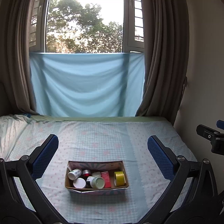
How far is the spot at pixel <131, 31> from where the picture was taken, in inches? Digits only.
33.7
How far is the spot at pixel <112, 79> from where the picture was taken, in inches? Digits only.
41.6
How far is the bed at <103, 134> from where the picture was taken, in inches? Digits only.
32.9
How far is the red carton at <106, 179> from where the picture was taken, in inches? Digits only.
19.5
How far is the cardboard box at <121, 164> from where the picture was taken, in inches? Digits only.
21.9
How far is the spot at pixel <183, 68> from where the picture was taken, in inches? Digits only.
32.3
